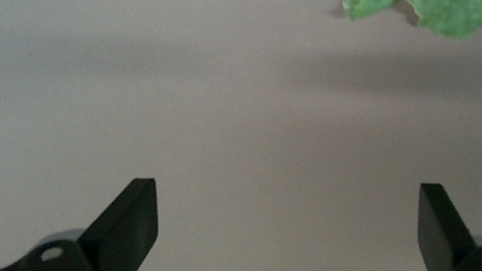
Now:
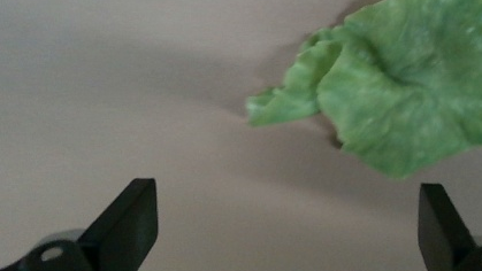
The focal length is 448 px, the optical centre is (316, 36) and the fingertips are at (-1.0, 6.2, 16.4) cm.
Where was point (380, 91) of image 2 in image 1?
out of view
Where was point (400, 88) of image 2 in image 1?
out of view
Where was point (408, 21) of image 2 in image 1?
out of view
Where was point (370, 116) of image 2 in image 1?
out of view
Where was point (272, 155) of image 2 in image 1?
[368, 40]
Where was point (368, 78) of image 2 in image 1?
out of view
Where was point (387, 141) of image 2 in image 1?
[450, 11]
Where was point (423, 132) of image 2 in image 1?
out of view
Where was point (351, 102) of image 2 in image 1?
out of view
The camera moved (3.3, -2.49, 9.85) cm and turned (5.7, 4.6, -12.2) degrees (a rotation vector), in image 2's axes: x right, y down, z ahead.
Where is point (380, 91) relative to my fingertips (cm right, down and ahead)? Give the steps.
Same point in image 1: out of view, so can't triangulate
Estimated depth ≈ 23.6 cm
Right of the camera = (x − centre x) × depth / focal length = (380 − 316) × 23.6 / 448 = 3.4 cm
Down from the camera = (y − centre y) × depth / focal length = (91 − 36) × 23.6 / 448 = 2.9 cm
From the fingertips = (right, down, depth) − fingertips = (3.4, 2.9, 23.6) − (-1.0, 6.2, 16.4) = (4.4, -3.3, 7.2) cm
Between the fingers? no
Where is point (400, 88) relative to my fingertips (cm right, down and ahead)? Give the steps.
Same point in image 1: out of view, so can't triangulate
Estimated depth ≈ 24.2 cm
Right of the camera = (x − centre x) × depth / focal length = (400 − 316) × 24.2 / 448 = 4.5 cm
Down from the camera = (y − centre y) × depth / focal length = (88 − 36) × 24.2 / 448 = 2.8 cm
From the fingertips = (right, down, depth) − fingertips = (4.5, 2.8, 24.2) − (-1.0, 6.2, 16.4) = (5.5, -3.4, 7.8) cm
Between the fingers? no
